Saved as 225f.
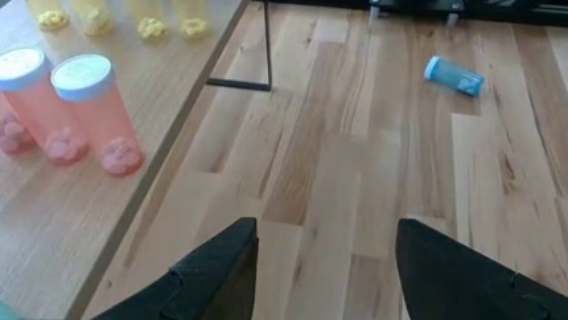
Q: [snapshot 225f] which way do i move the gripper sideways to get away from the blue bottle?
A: left
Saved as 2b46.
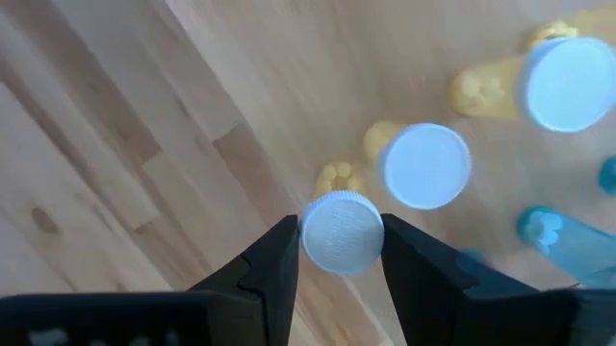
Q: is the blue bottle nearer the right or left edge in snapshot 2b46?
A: right
